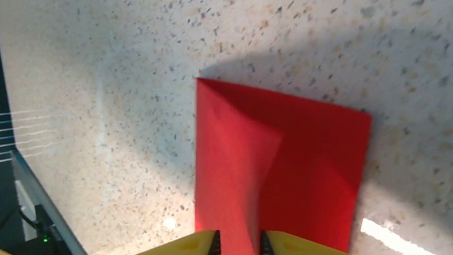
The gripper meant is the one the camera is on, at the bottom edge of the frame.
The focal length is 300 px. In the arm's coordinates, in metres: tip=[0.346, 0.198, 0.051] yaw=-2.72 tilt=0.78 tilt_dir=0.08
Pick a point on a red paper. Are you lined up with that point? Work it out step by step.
Red paper: pixel (281, 157)
Going straight down, the gripper lands at: (308, 202)
Error right in the image ≈ -0.013 m
Error up in the image ≈ 0.017 m
Image right, in the arm's axes = (cos(yaw), sin(yaw)) = (cos(-2.72), sin(-2.72)) = (-0.912, -0.409)
Image up, in the arm's axes = (-sin(yaw), cos(yaw)) = (0.409, -0.912)
Move = error right · image right + error up · image up = -0.013 · (-0.912, -0.409) + 0.017 · (0.409, -0.912) = (0.019, -0.010) m
Target = tip + move = (0.346, 0.198) + (0.019, -0.010) = (0.365, 0.188) m
Length of the move = √(0.019² + (-0.010)²) = 0.021 m
Lined up (within 0.02 m)? 0.021 ≥ 0.02, so no
